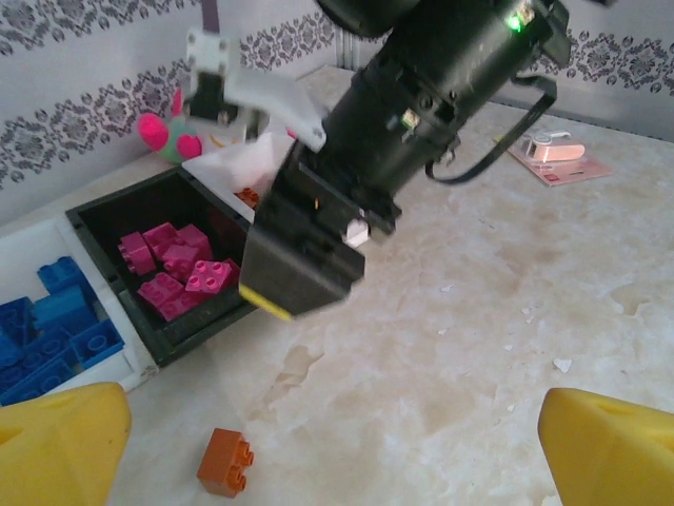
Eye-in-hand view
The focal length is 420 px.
- The table @ column 506, row 316 is how far from the camera? Report lengths in cm.
- In camera coordinates, the table @ column 506, row 316 has a depth of 37.1 centimetres.
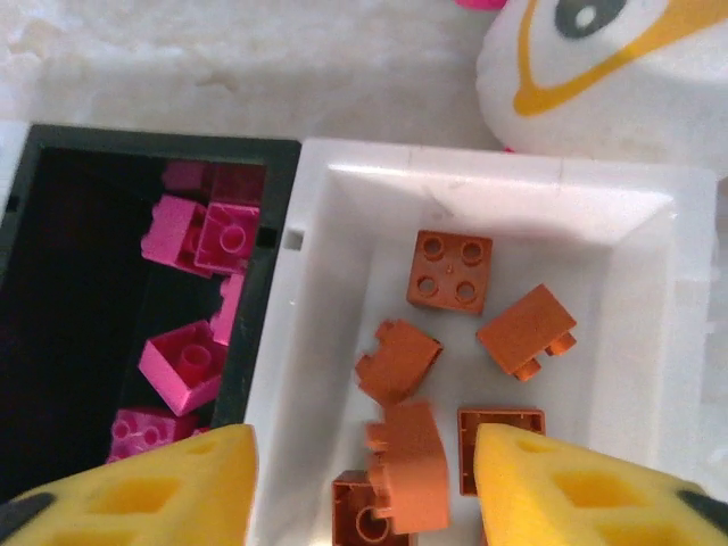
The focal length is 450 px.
- The surface at column 108, row 323 is how far from the camera? Report lengths in cm.
- In camera coordinates, the surface at column 108, row 323 has a depth of 21.6 centimetres.
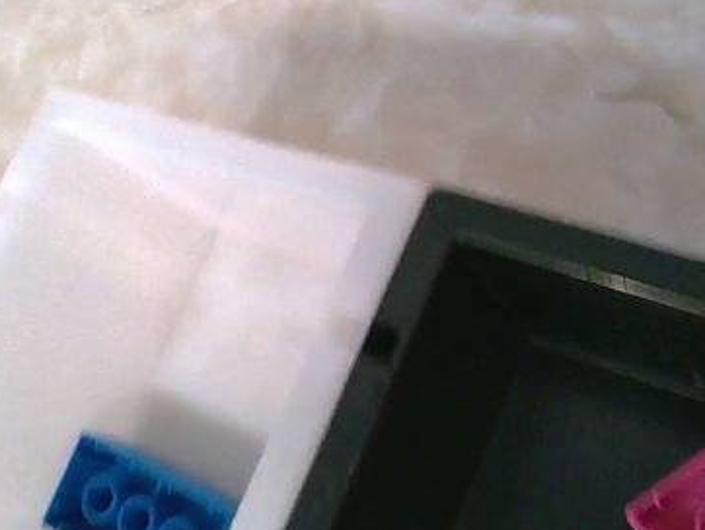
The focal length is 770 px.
- The black bin @ column 647, row 269 is how far from the camera? Report lengths in cm.
- In camera coordinates, the black bin @ column 647, row 269 has a depth of 13.6 centimetres.
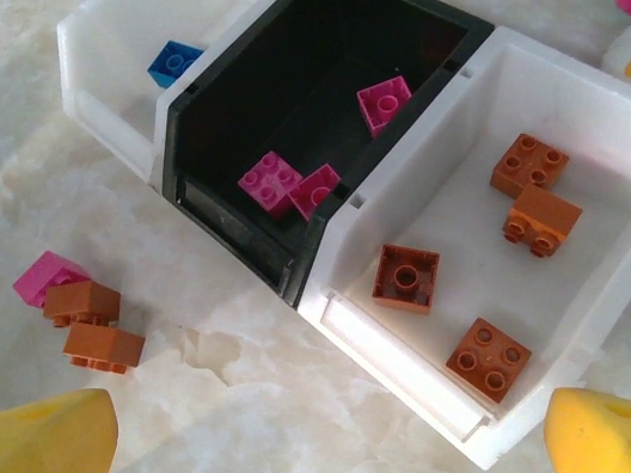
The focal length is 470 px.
- The surface at column 545, row 335 is how far from the camera? Report lengths in cm.
- In camera coordinates, the surface at column 545, row 335 has a depth of 25.2 centimetres.
